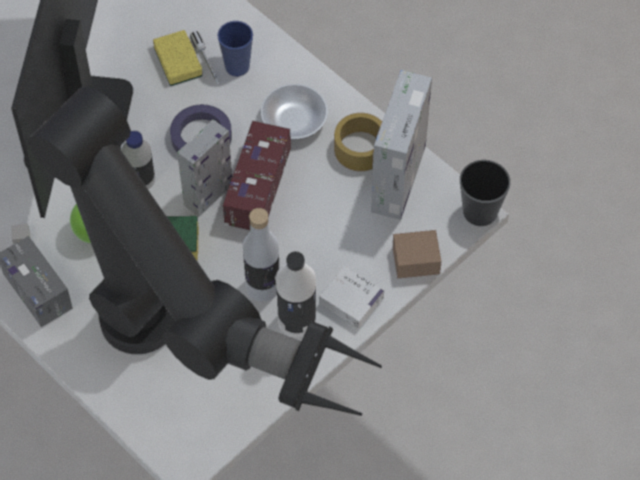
| the surface at 234,171 distance from viewpoint | 2.98 m |
| more distant: the surface at 231,340 or the box at 205,167 | The box at 205,167 |
| deeper object, the surface at 434,144 vs the bowl at 295,109 | The surface at 434,144 |
| depth of the surface at 42,341 | 2.88 m |
| the bottle at 295,295 camera distance | 2.76 m |
